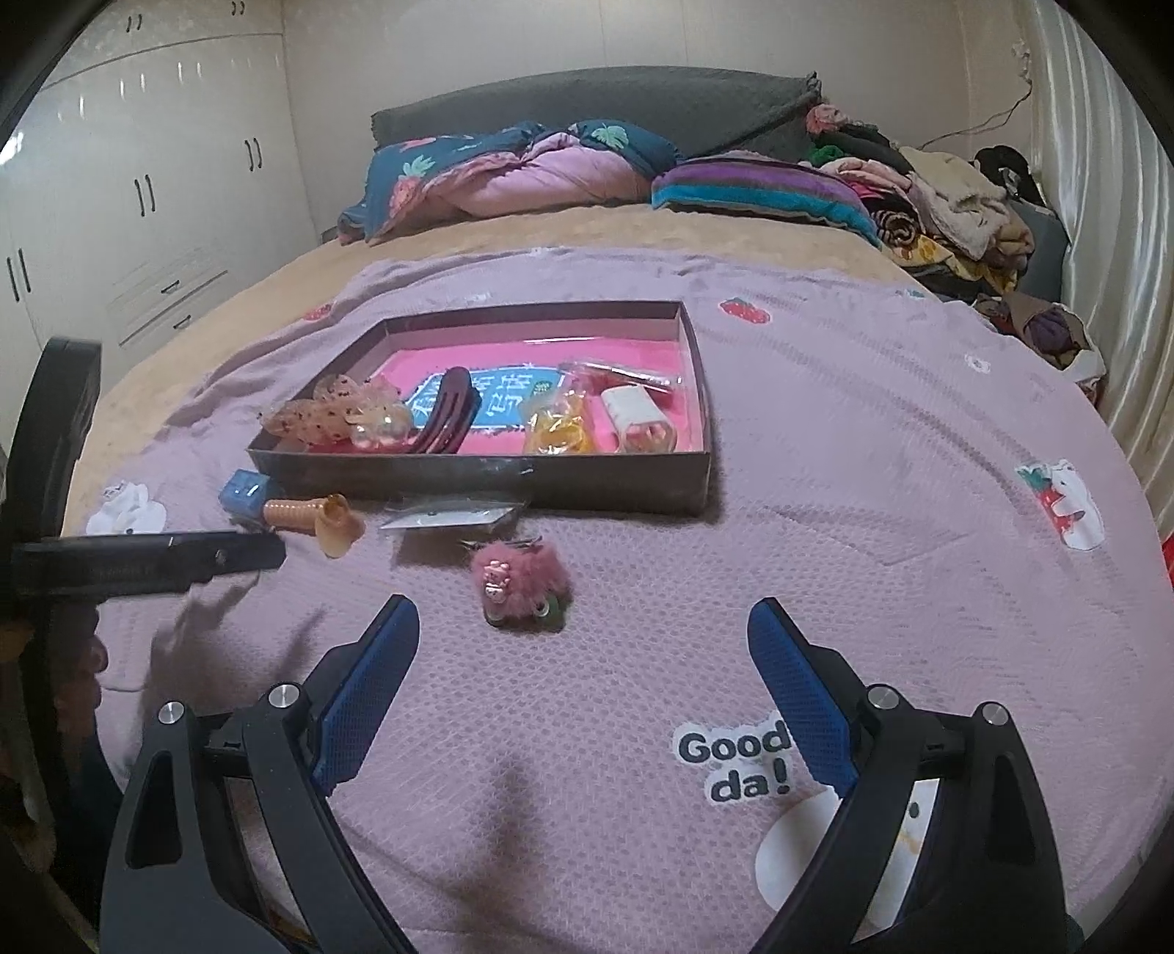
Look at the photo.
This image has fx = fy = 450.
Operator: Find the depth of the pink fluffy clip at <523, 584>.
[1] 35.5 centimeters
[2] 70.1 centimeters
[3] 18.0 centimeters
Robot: [3]
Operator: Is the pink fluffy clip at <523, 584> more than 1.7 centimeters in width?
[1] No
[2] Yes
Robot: [2]
